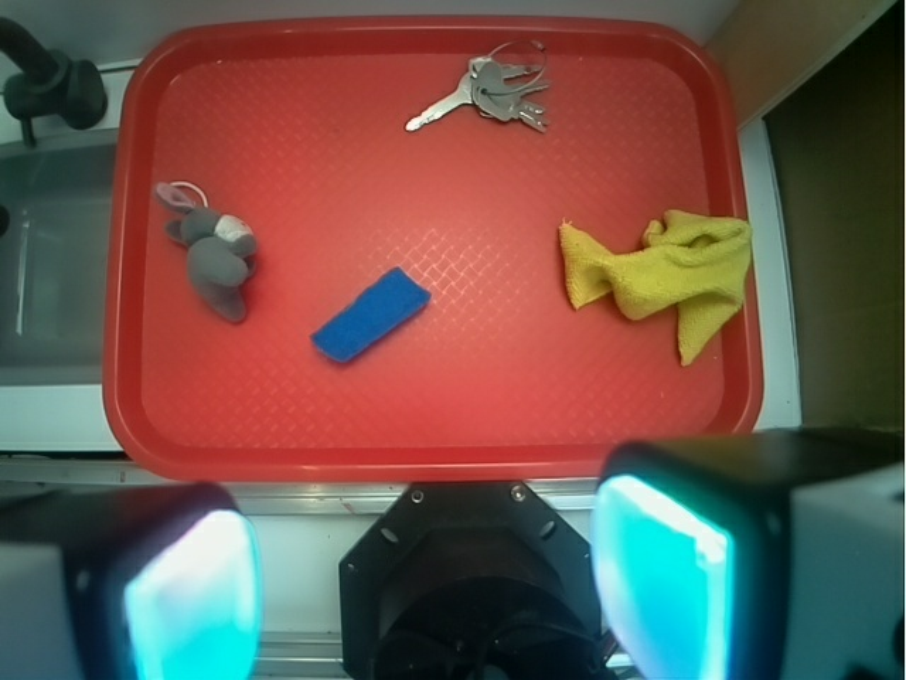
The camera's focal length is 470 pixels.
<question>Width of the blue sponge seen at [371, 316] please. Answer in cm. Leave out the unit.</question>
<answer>3.0</answer>
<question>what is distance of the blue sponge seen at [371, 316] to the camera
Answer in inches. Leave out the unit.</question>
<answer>11.4</answer>
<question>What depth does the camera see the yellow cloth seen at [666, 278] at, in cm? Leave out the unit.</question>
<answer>28.5</answer>
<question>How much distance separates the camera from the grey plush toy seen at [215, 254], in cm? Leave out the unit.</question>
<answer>26.6</answer>
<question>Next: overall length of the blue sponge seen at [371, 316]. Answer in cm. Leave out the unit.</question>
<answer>7.1</answer>
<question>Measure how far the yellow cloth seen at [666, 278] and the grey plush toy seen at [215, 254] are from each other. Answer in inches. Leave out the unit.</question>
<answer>10.7</answer>
